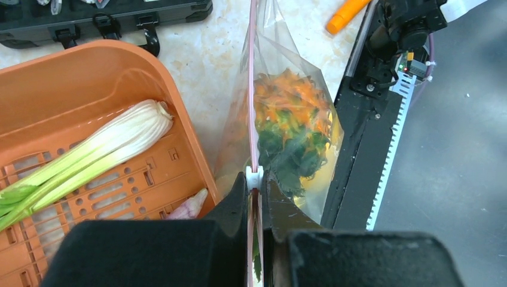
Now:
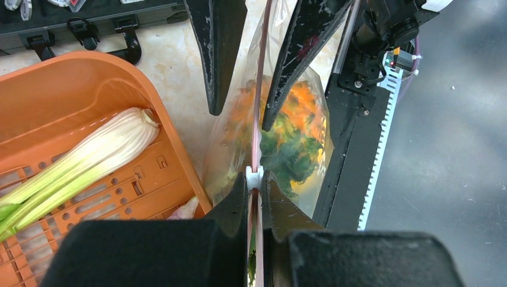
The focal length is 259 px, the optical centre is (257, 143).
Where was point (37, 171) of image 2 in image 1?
[55, 157]
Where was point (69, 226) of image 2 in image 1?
[81, 211]
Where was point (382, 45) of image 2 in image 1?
[395, 49]
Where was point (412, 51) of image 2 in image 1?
[427, 59]
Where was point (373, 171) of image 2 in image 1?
[382, 175]
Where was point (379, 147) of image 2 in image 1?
[389, 152]
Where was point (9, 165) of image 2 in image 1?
[30, 149]
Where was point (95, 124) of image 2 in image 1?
[113, 114]
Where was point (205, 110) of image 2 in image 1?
[218, 106]
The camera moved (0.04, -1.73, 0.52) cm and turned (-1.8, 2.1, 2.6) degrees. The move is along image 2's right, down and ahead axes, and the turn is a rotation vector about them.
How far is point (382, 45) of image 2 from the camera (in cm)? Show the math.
Same point in image 1: (395, 49)
Lens distortion: small
With the camera's turn undone = (395, 49) rotated by (1.8, -2.1, -2.6) degrees = (380, 36)
Parallax in y = 36 - 45 = -9 px, too small to triangulate
Depth by eye: about 42.2 cm
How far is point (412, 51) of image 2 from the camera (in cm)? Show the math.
Same point in image 1: (427, 59)
Lens distortion: small
With the camera's turn undone = (427, 59) rotated by (1.8, -2.1, -2.6) degrees = (411, 45)
Parallax in y = 45 - 51 = -6 px, too small to triangulate
Depth by eye: about 49.0 cm
